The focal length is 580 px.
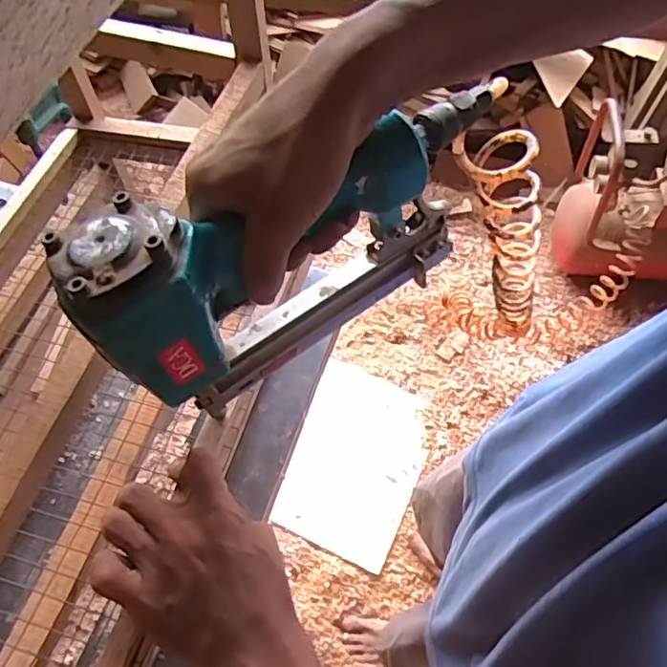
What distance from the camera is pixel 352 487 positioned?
1.265 meters

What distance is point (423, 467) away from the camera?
1284 millimetres

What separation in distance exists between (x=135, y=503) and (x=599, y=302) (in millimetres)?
1217

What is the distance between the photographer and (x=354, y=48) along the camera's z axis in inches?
9.71

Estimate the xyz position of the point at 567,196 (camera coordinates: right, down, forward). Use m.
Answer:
(0.618, -0.363, 1.539)

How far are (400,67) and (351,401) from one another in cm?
115.6

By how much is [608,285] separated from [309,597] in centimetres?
92.7

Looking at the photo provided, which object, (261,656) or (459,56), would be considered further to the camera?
(261,656)

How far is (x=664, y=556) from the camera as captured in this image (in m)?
0.272

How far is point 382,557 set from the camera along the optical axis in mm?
1204

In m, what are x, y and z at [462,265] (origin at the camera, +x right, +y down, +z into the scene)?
(0.358, -0.190, 1.619)

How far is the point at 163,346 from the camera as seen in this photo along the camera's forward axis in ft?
0.930

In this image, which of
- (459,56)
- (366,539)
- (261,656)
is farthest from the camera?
(366,539)

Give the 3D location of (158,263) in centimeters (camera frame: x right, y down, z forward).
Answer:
(-7.7, -3.1, 25.4)

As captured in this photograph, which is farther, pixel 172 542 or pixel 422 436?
pixel 422 436

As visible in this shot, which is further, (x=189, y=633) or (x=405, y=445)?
(x=405, y=445)

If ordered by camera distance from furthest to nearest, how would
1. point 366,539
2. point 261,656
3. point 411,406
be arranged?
point 411,406
point 366,539
point 261,656

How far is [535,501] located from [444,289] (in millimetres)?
1205

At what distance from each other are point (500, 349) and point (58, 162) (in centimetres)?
113.6

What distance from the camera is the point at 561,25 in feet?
0.912

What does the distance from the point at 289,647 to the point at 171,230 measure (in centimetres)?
23.2

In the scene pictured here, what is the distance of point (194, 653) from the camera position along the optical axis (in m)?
0.324

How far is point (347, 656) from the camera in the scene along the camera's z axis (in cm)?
112.1
